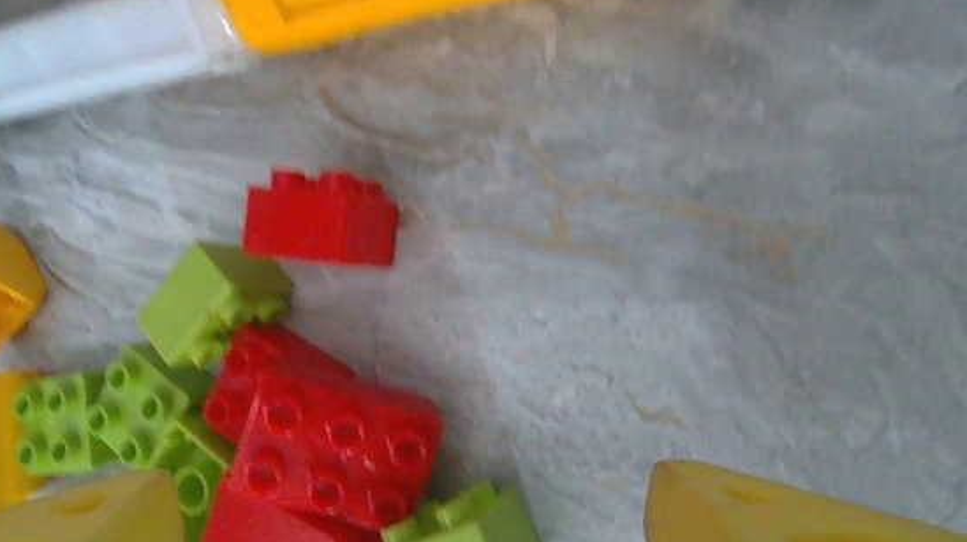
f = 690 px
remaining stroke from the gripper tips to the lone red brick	0.093 meters
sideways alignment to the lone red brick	left: 0.022 meters
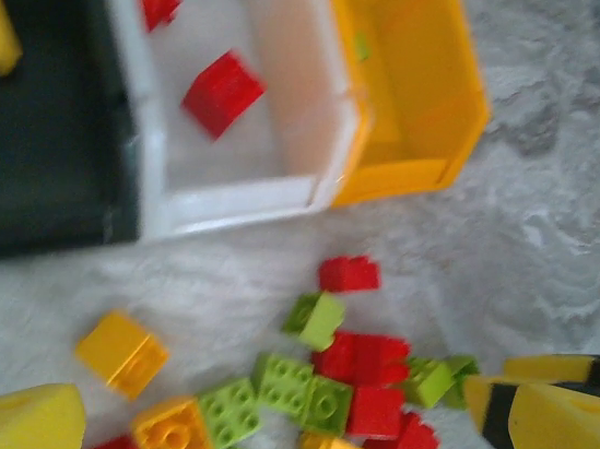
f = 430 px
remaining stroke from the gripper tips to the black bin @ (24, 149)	0.160 meters
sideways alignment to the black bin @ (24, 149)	left: 0.147 meters
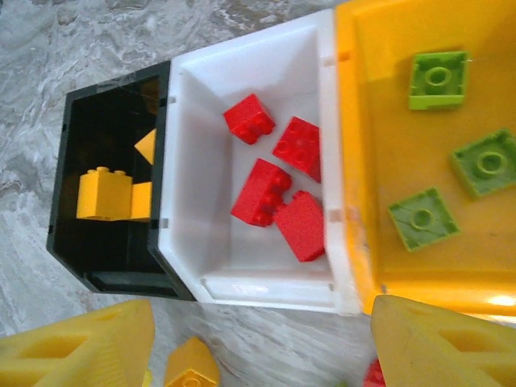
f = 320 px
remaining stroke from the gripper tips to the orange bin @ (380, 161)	0.148 meters
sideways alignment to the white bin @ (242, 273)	left: 0.013 meters
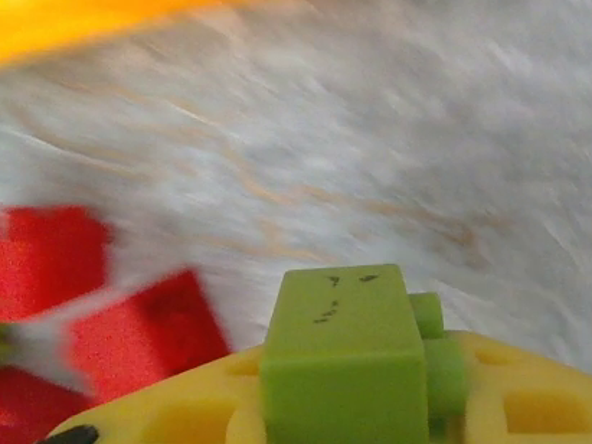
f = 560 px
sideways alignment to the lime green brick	left: 0.004 meters
